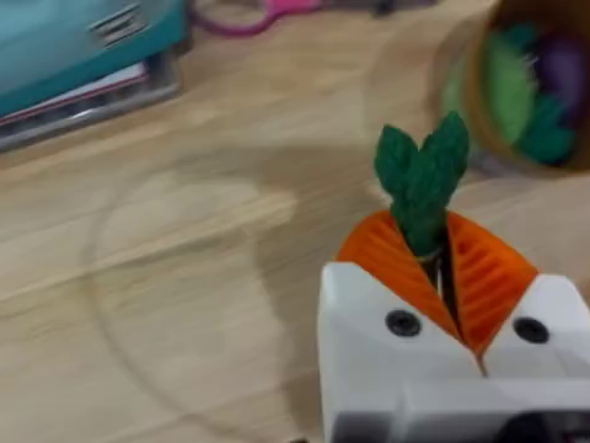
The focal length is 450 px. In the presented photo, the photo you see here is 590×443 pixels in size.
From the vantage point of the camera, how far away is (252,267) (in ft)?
1.292

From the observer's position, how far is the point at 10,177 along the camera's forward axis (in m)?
0.396

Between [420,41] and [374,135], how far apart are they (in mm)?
102

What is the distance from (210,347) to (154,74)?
9.39 inches

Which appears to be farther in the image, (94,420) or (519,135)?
(94,420)

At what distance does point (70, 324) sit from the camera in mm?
381

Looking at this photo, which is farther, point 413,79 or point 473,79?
point 413,79

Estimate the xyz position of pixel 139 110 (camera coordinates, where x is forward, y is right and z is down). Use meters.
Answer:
(0.403, -0.138, -0.099)

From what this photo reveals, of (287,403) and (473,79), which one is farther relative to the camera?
(287,403)

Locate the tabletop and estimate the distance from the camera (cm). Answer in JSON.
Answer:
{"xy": [162, 307], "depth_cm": 38.8}

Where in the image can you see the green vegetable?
(420,179)

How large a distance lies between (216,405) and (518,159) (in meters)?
0.307

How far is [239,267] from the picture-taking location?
1.291ft

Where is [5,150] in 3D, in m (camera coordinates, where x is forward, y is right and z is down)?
(0.389, -0.247, -0.060)

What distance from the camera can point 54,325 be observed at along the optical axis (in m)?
0.380

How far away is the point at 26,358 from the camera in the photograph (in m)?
0.376

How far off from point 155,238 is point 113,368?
0.374ft

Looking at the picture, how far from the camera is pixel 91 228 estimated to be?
39.5cm

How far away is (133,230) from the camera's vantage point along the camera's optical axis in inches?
15.57
